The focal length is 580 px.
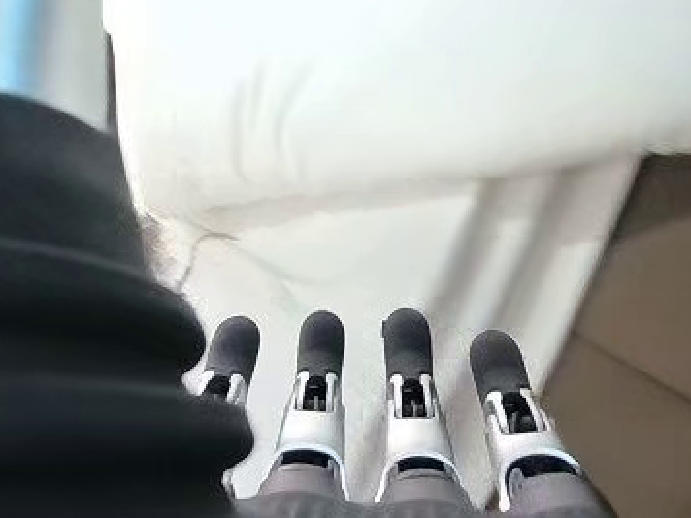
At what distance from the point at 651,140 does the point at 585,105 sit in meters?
0.05

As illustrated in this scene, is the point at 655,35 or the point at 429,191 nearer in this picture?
the point at 655,35

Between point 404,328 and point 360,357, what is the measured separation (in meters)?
0.45

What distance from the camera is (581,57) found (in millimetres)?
435

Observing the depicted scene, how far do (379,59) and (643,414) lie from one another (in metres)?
0.40

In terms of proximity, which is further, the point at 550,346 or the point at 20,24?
the point at 550,346

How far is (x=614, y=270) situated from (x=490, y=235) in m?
0.13

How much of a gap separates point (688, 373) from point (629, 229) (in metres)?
0.14

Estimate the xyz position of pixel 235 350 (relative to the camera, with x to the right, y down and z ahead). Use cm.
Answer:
(-2.6, 2.2, 13.4)

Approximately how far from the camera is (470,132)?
481mm

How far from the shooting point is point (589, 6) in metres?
0.43

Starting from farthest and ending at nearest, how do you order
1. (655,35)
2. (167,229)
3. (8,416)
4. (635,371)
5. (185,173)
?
1. (167,229)
2. (185,173)
3. (635,371)
4. (655,35)
5. (8,416)

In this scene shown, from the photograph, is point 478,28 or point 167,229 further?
point 167,229

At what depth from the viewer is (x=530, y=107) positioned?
45.5 centimetres

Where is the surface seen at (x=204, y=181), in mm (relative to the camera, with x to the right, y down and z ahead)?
(-195, -106, 782)

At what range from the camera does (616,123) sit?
1.422 feet

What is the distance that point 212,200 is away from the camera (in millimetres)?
836

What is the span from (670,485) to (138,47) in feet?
2.75

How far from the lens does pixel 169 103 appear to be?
771 mm

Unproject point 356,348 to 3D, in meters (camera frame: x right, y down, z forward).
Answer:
(0.009, 0.096, 0.614)

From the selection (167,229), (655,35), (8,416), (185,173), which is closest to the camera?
(8,416)

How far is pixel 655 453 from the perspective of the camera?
0.52m

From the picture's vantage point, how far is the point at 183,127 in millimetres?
752
